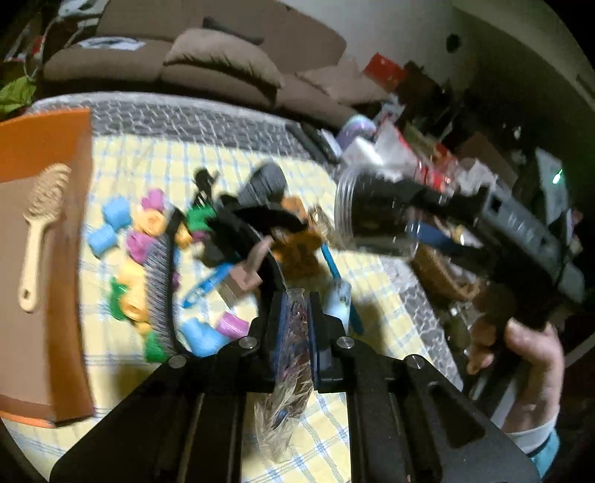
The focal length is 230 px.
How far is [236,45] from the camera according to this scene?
682mm

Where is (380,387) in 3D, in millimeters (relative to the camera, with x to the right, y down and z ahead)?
(26, 45, 56)

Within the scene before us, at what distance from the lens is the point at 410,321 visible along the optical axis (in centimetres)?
35.7

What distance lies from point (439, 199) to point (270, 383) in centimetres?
13.6

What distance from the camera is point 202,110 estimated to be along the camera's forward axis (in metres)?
0.43

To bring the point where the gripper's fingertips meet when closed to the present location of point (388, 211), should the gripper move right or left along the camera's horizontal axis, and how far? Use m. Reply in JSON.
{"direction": "right", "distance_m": 0.068}

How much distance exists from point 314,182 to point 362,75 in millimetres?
1426

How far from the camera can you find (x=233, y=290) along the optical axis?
0.20m

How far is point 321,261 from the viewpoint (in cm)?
33.3

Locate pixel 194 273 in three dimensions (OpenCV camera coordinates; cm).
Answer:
(-10.6, 3.6, 22.4)

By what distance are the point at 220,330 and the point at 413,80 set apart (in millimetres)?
2680

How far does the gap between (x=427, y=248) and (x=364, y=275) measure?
0.16m

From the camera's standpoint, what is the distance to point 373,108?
135.5 cm

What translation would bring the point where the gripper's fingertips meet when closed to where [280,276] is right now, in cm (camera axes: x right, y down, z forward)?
(-1.3, 0.0, 7.8)

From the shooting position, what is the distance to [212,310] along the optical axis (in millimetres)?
210

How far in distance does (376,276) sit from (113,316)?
14.95 inches

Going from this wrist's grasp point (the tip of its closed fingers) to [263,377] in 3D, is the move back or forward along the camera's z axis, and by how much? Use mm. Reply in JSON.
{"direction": "back", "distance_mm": 64}

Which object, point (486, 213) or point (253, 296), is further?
point (253, 296)

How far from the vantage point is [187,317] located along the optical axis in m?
0.19

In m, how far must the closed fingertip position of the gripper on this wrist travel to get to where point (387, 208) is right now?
0.09

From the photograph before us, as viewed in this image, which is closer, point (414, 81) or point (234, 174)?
point (234, 174)

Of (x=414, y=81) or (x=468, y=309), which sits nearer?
(x=468, y=309)

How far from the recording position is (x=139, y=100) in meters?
0.34

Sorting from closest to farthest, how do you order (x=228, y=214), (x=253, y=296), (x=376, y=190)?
(x=376, y=190)
(x=228, y=214)
(x=253, y=296)

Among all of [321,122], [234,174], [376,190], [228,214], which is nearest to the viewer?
[376,190]

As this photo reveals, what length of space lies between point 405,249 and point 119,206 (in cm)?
27.9

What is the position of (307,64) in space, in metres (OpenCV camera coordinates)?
(0.084, -1.262, 1.308)
